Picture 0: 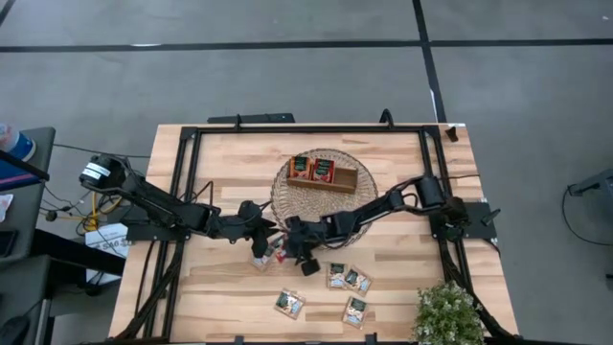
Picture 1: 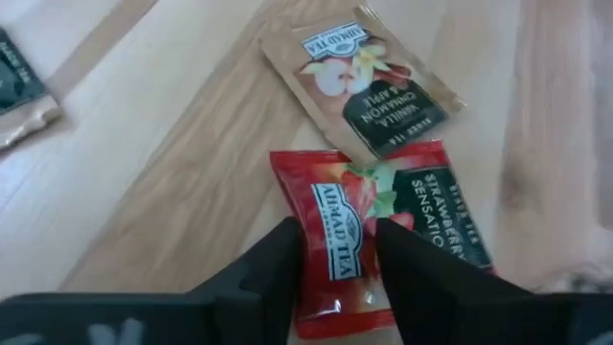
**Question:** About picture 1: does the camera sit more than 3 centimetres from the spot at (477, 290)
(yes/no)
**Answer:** Yes.

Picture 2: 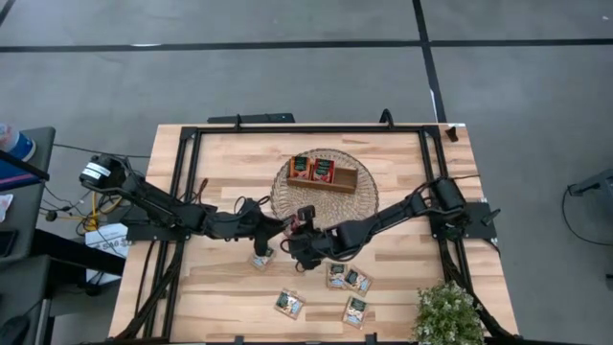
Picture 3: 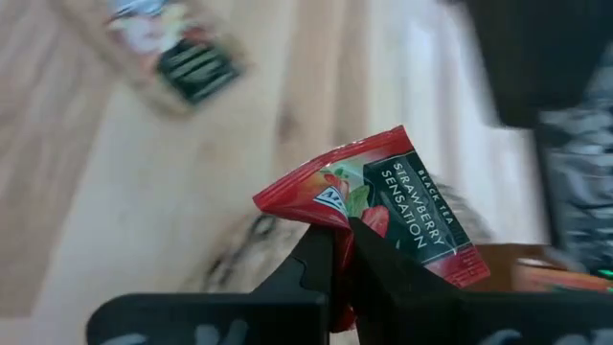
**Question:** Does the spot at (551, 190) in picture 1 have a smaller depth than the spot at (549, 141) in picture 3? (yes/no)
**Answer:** Yes.

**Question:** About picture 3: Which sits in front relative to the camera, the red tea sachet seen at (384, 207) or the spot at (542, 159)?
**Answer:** The red tea sachet seen at (384, 207).

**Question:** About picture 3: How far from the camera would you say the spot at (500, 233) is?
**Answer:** Approximately 32.9 centimetres.

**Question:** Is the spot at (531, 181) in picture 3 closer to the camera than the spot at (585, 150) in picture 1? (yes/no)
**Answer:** No.

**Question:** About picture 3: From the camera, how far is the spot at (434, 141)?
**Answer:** Approximately 29.6 centimetres.

